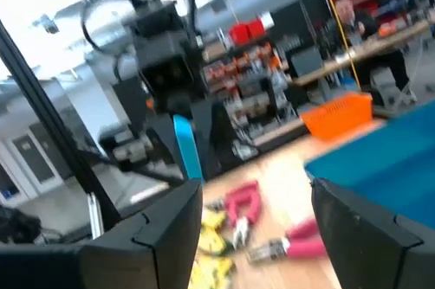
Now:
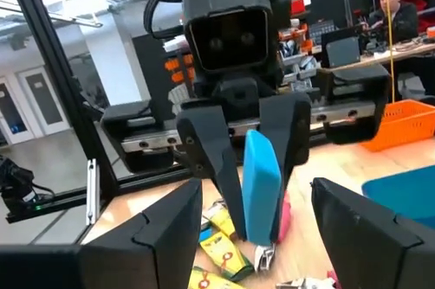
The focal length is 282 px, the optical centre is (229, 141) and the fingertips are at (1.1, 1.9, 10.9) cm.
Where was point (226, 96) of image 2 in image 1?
[173, 109]
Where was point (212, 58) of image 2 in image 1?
[159, 88]
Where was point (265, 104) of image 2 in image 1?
[195, 107]
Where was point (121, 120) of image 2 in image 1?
[110, 136]
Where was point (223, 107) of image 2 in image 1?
[169, 114]
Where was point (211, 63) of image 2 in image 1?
[159, 91]
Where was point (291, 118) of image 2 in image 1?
[211, 112]
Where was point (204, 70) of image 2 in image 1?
[157, 96]
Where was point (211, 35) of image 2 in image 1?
[156, 75]
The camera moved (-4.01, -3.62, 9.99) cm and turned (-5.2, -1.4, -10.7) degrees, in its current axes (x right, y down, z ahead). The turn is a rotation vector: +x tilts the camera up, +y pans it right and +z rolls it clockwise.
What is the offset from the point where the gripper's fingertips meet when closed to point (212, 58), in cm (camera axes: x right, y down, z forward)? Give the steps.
In image 1: (159, 88)
Lens distortion: small
Corrected for the turn = (159, 88) rotated by (5.2, 1.4, 10.7) degrees = (178, 50)
Disparity in x = 178 - 212 = -34 px
Pixels from centre = 178 - 229 = -51 px
Depth = (focal length * move right - pixels from centre * move ahead) / disparity = (282 * (-4.01) - (-51) * 9.99) / (-34) = (-1130.82 - (-509.49)) / (-34) = -621.33 / (-34) = 18.3 cm
Right of the camera = (x - centre x) * depth / focal length = (212 - 229) * 18.3 / 282 = -1.1 cm
Down from the camera = (y - centre y) * depth / focal length = (58 - 141) * 18.3 / 282 = -5.4 cm
From the fingertips = (right, down, depth) - fingertips = (-1.1, -5.4, 18.3) - (1.1, 1.9, 10.9) = (-2.2, -7.3, 7.4) cm
If I closed now, would that point be between the fingertips? no
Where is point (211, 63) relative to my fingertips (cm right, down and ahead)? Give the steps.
In image 1: (159, 91)
Lens distortion: small
Corrected for the turn = (159, 91) rotated by (5.2, 1.4, 10.7) degrees = (178, 53)
Disparity in x = 178 - 211 = -33 px
Pixels from centre = 178 - 229 = -51 px
Depth = (focal length * move right - pixels from centre * move ahead) / disparity = (282 * (-4.01) - (-51) * 9.99) / (-33) = (-1130.82 - (-509.49)) / (-33) = -621.33 / (-33) = 18.8 cm
Right of the camera = (x - centre x) * depth / focal length = (211 - 229) * 18.8 / 282 = -1.2 cm
Down from the camera = (y - centre y) * depth / focal length = (63 - 141) * 18.8 / 282 = -5.2 cm
From the fingertips = (right, down, depth) - fingertips = (-1.2, -5.2, 18.8) - (1.1, 1.9, 10.9) = (-2.3, -7.1, 7.9) cm
If I closed now, would that point be between the fingertips? no
